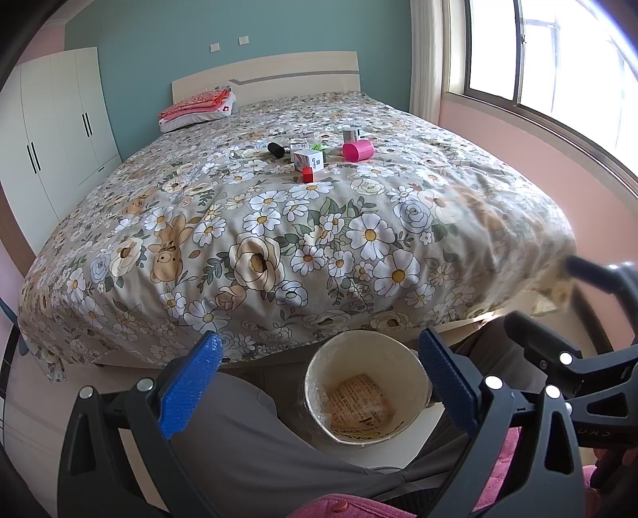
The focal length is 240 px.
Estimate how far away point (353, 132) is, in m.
0.596
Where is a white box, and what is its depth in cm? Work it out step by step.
Location: (304, 157)
Endpoints: (293, 162), (323, 159)
Apparent size = sqrt((323 - 293)^2 + (162 - 159)^2) = 30 px
Real size: about 6.7 cm
Depth = focal length * real size / apparent size = 240 * 6.7 / 30 = 53.6 cm
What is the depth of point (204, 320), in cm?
36.9
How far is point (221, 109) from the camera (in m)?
1.509
